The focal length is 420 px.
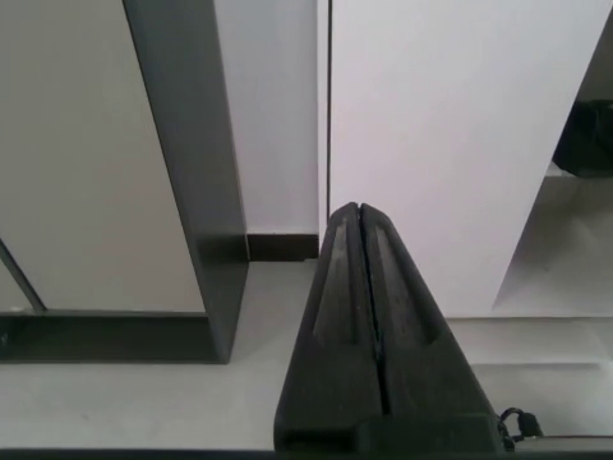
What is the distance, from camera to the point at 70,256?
646 mm

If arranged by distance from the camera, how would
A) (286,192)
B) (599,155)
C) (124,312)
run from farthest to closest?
(286,192), (124,312), (599,155)

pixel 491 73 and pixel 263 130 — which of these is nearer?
pixel 491 73

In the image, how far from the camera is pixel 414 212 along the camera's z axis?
56.6cm

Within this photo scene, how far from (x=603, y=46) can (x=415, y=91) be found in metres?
0.496

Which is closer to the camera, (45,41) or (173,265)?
(45,41)

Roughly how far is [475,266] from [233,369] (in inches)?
19.16

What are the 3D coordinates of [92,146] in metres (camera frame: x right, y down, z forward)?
(-0.261, -0.102, 0.527)

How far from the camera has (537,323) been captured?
0.827m

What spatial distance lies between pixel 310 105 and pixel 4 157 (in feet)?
1.581

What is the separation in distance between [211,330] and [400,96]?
50.5 centimetres

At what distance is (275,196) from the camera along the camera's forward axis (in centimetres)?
93.0

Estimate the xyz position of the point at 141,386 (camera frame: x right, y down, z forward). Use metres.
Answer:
(-0.308, 0.292, 0.792)

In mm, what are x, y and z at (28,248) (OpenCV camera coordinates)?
(-411, 28, 639)

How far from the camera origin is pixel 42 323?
2.649 ft

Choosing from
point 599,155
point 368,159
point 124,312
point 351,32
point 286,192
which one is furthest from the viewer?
point 286,192

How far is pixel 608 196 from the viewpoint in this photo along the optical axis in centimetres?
79.9

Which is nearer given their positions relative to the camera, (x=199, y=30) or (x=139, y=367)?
(x=199, y=30)

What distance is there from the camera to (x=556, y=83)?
0.453 metres

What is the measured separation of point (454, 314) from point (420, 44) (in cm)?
44.7

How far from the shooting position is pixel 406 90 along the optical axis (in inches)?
18.20

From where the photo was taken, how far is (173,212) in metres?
0.585

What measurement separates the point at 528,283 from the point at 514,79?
0.439 m
